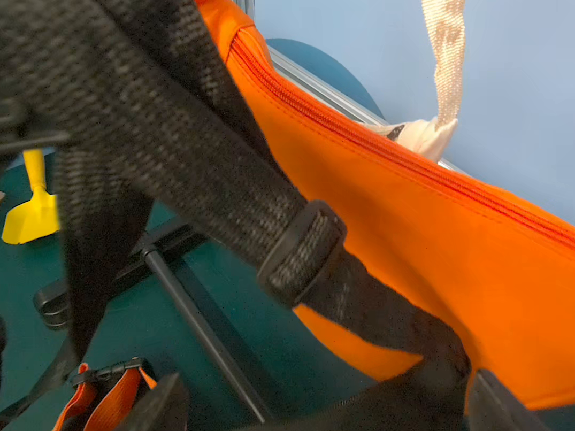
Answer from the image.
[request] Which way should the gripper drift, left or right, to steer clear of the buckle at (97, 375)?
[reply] Right
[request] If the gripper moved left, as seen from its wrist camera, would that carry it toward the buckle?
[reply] Yes
